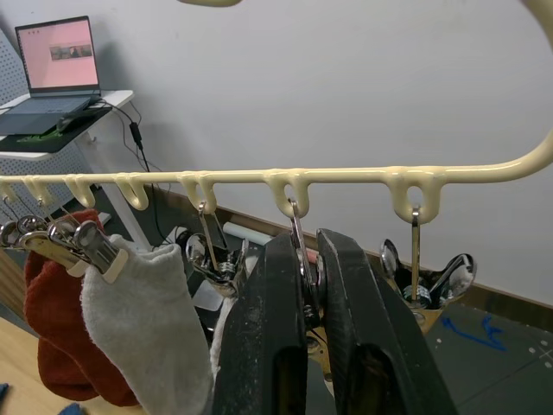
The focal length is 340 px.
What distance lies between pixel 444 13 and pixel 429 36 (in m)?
0.046

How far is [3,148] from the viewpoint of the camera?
0.884 m

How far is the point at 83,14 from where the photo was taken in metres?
1.015

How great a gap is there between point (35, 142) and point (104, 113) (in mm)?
186

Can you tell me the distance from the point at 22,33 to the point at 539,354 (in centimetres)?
180.2

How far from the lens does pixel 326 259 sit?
85mm

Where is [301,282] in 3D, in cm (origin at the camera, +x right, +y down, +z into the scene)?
(0.6, 1.7, 7.6)

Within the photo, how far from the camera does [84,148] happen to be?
948mm

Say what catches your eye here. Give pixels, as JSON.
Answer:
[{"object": "metal clip", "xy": [298, 226]}]

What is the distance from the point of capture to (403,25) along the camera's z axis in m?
0.683

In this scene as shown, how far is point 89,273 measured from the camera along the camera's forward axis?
189 mm

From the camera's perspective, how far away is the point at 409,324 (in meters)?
0.064

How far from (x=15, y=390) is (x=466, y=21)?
883 millimetres

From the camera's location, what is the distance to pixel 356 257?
8.0cm

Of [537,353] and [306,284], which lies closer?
[306,284]

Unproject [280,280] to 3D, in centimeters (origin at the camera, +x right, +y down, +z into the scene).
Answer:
(0.1, 1.6, 7.2)
